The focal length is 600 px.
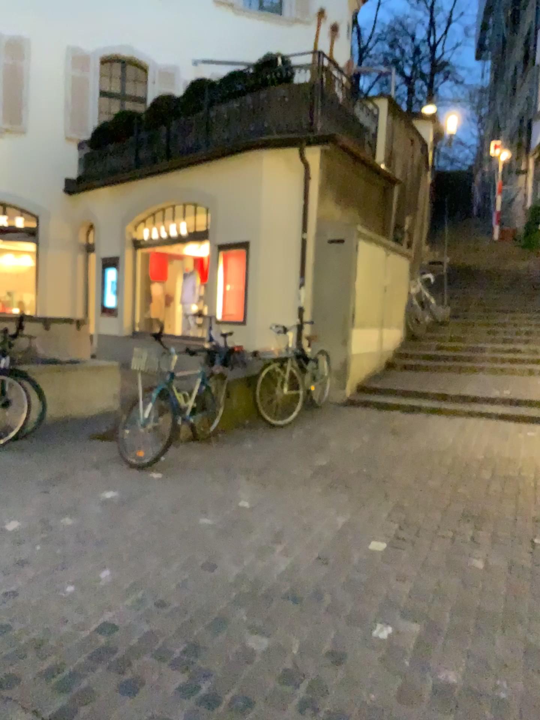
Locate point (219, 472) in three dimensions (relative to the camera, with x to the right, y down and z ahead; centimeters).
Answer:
(-37, 91, 454)

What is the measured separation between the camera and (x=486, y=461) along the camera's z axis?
4820 millimetres

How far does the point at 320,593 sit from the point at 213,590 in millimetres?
500

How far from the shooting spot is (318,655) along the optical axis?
2.35 meters

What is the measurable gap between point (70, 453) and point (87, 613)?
249 centimetres

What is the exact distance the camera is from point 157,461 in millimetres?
4688

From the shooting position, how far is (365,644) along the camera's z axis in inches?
95.5

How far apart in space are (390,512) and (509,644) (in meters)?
1.42

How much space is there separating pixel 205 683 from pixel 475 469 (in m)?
3.07

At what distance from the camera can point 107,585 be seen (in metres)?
2.83

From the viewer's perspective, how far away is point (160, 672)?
2230 mm

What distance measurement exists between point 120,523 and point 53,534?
1.26 ft

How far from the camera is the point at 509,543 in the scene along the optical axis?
3406 mm

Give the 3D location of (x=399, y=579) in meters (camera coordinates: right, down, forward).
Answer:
(0.64, 1.12, 2.96)

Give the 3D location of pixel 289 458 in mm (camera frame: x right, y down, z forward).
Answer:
(168, 860, 4867)

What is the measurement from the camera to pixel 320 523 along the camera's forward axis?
3.65 metres

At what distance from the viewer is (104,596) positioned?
2730 millimetres
